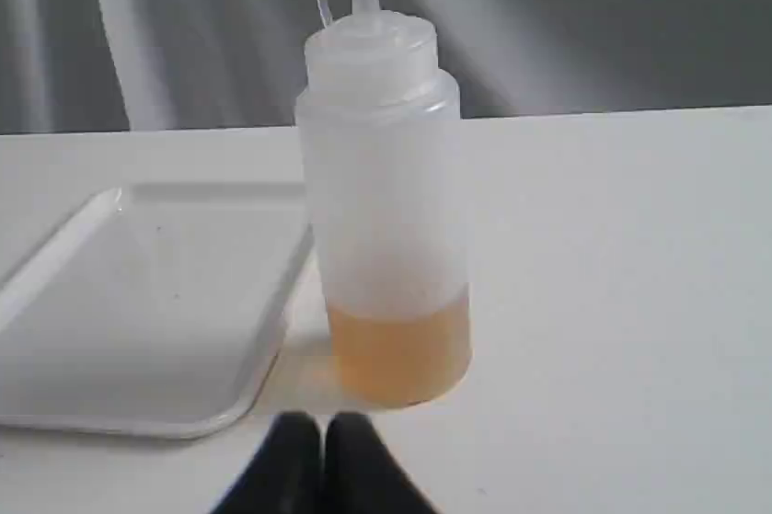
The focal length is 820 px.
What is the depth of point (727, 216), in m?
0.53
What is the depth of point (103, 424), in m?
0.41
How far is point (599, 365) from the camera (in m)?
0.41
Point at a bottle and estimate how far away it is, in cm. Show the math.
Position in the image: (380, 99)
Endpoints: (307, 200), (455, 193)
Apparent size = √((455 − 307)² + (200 − 193)²) = 148 px
Real size ≈ 6.3 cm
Distance from the camera = focal length × real size ÷ apparent size = 820 × 6.3 ÷ 148 = 34.9 cm
